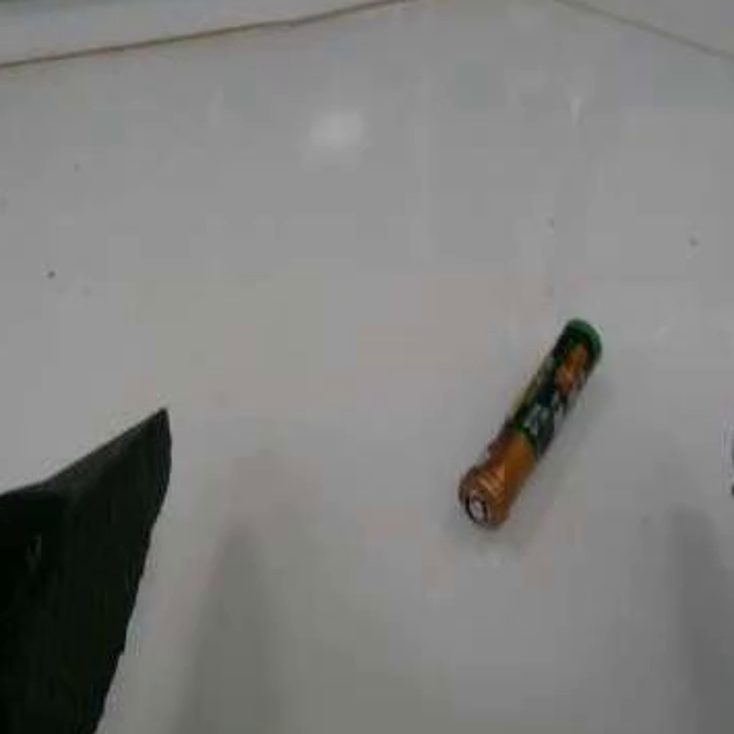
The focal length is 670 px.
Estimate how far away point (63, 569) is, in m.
0.084
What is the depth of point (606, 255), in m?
0.167
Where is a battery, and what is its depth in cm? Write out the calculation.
Location: (530, 422)
Edge pixels: (472, 519), (587, 323)
Size in the image = √((587 − 472)² + (519 − 323)²) = 227 px
True size ≈ 4.2 cm
Distance = focal length × true size / size in the image = 670 × 4.2 / 227 = 12.4 cm
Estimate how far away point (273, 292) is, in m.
0.172
